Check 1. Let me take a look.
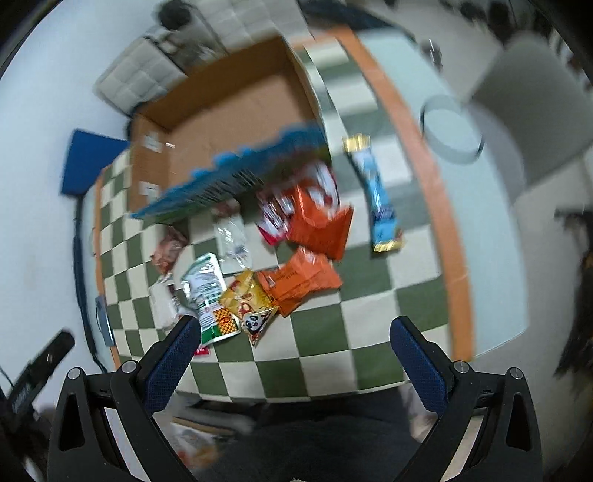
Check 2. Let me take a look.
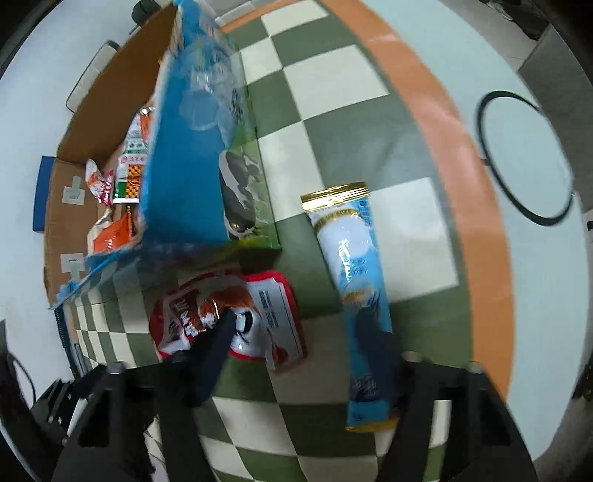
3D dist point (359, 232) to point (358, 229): 0.2 centimeters
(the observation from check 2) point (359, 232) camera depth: 13.4 centimeters
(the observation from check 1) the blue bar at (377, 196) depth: 29.2 centimeters
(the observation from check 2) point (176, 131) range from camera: 7.8 centimeters
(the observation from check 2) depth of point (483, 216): 11.0 centimeters
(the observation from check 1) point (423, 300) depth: 26.7 centimeters
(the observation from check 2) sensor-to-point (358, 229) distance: 13.4 centimeters
